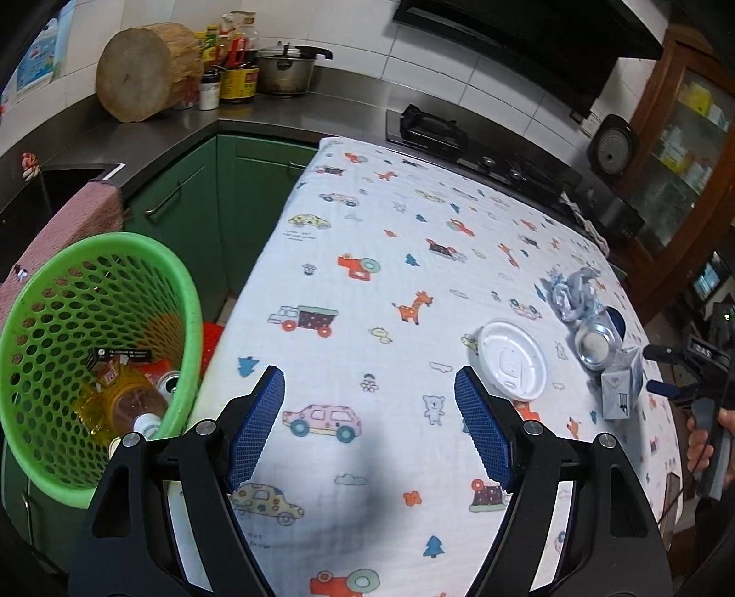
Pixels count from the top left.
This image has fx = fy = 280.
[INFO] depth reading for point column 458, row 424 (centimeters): 21
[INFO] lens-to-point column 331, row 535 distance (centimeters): 13
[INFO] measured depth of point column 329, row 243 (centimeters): 30
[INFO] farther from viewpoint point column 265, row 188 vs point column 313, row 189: point column 265, row 188
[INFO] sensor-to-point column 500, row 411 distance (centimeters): 8
